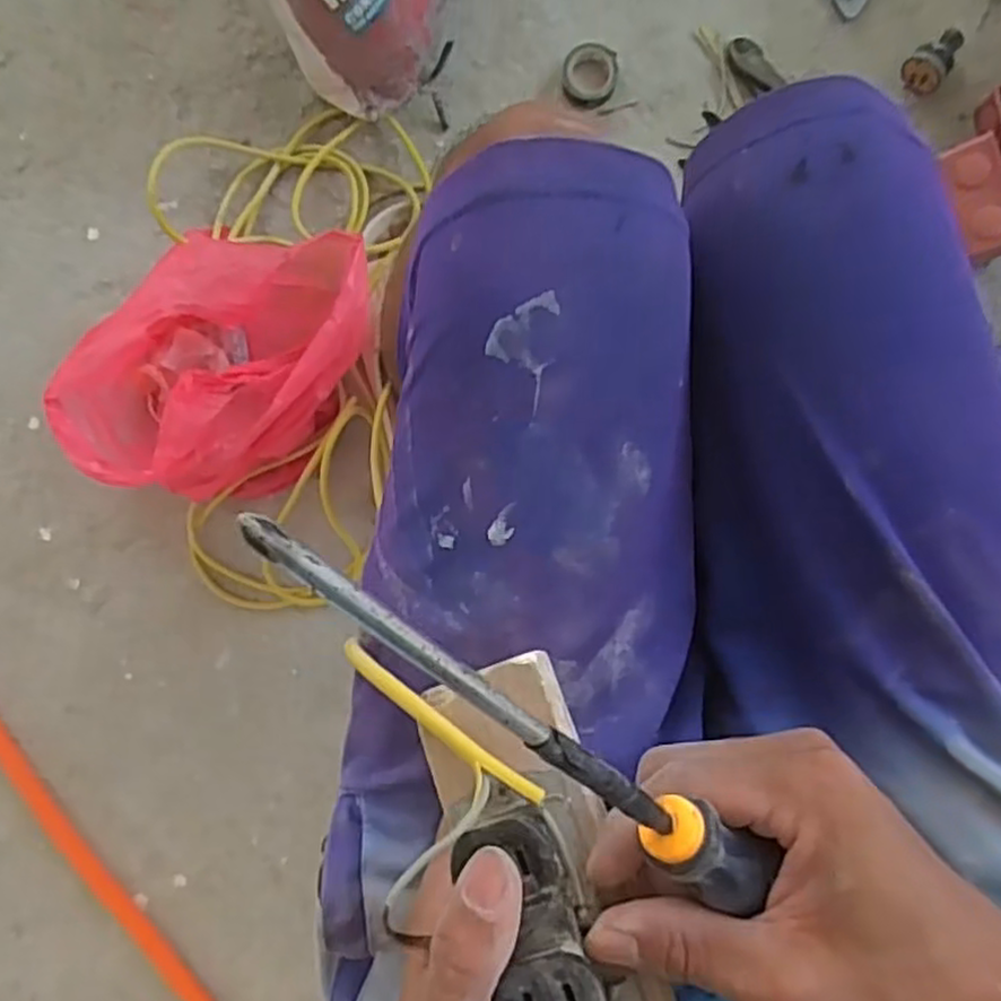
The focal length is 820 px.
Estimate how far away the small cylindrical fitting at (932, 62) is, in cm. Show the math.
Endpoints: (954, 27), (909, 92)
Physical size: about 7.1 cm
Size in the image = sqrt((954 - 909)^2 + (92 - 27)^2) = 79 px
Depth = focal length * physical size / size in the image = 820 * 7.1 / 79 = 73.7 cm
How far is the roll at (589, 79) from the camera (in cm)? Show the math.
Endpoints: (589, 42), (589, 109)
Physical size: about 6.3 cm
Size in the image = 109 - 42 = 67 px
Depth = focal length * physical size / size in the image = 820 * 6.3 / 67 = 77.1 cm
